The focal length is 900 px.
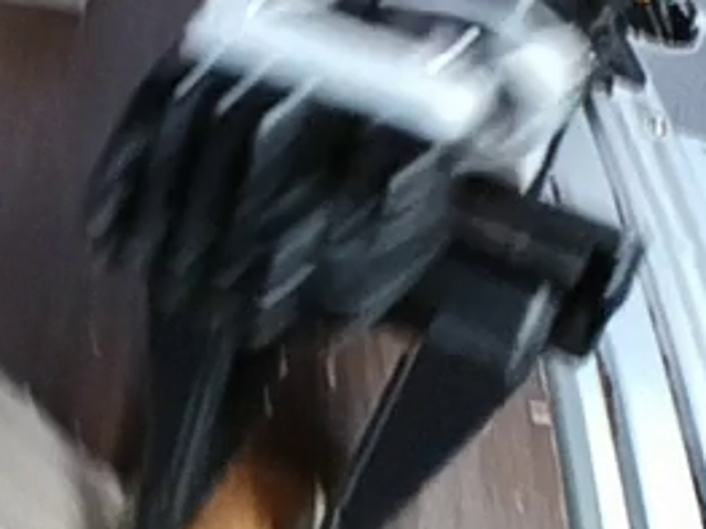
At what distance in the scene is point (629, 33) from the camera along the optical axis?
45.0 centimetres

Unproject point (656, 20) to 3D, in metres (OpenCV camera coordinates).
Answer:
(0.172, -0.132, 0.473)

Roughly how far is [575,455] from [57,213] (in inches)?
6.90

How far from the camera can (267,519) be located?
7.25 inches

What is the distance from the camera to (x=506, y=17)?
0.171 metres

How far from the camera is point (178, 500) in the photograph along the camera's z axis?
176 mm

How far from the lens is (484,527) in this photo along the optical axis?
243 mm

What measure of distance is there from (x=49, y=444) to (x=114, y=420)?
0.025 meters

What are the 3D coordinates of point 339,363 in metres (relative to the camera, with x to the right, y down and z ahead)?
(-0.004, 0.029, 0.263)

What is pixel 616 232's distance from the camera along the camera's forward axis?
6.43 inches

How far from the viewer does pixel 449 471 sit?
0.823 feet

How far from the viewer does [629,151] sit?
1.248 feet

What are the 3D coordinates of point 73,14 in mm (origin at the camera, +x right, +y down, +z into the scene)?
(-107, -98, 329)

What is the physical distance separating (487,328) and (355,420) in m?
0.102

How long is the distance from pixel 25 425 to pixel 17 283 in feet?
0.182

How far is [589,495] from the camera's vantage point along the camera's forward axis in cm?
26.2
